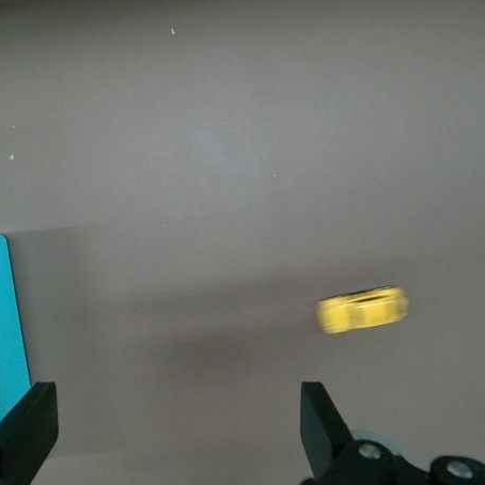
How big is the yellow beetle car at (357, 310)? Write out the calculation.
Actual span ≈ 12.4 cm
Edges: (317, 318), (407, 301)
Apparent span = √((407 − 317)² + (318 − 301)²) = 92 px
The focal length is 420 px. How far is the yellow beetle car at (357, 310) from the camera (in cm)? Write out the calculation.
Depth = focal length × actual span / apparent span = 420 × 12.4 / 92 = 56.6 cm
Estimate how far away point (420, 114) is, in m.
0.548
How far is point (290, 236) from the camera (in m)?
0.571
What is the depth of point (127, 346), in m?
0.597
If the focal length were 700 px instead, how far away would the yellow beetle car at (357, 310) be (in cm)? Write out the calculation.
Depth = focal length × actual span / apparent span = 700 × 12.4 / 92 = 94.3 cm
